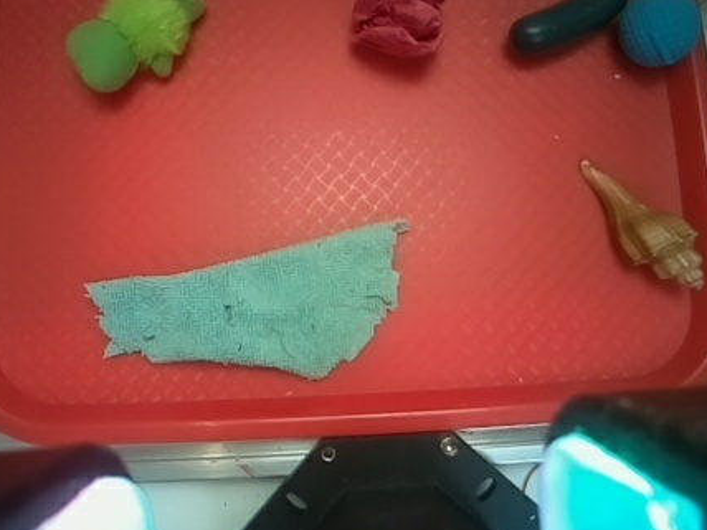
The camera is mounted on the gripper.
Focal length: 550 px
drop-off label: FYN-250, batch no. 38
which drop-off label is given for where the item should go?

FYN-250

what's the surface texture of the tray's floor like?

It has a raised crisscross, basket-weave style texture.

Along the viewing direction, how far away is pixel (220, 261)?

288 mm

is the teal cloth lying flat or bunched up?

lying flat

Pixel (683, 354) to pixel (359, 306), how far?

178 mm

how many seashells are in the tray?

just one

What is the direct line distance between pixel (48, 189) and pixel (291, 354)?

159 mm

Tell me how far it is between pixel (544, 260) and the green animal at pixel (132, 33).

245 mm

